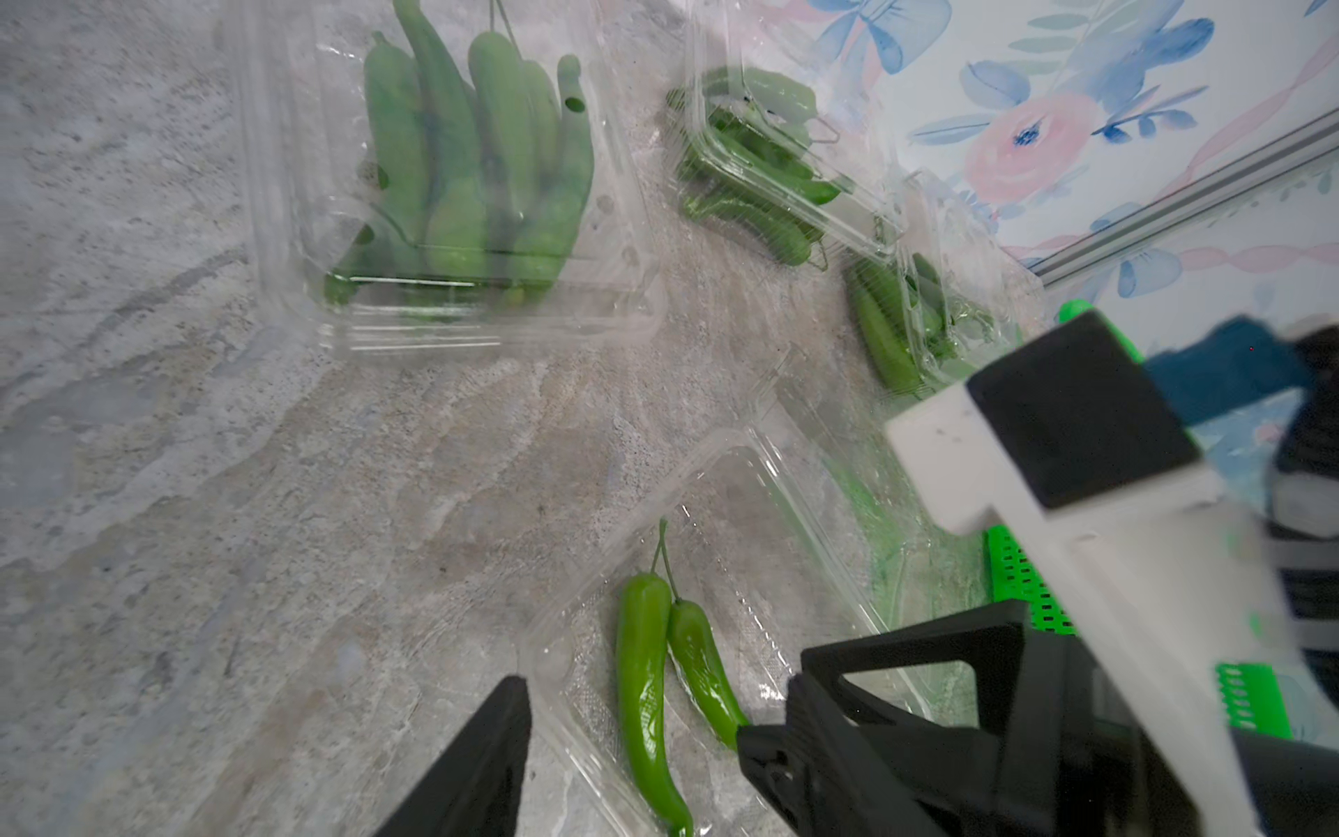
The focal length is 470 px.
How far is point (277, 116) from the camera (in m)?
0.192
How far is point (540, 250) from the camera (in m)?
0.185
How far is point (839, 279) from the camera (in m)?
0.381
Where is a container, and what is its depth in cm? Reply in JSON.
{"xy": [309, 155], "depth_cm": 19.3}
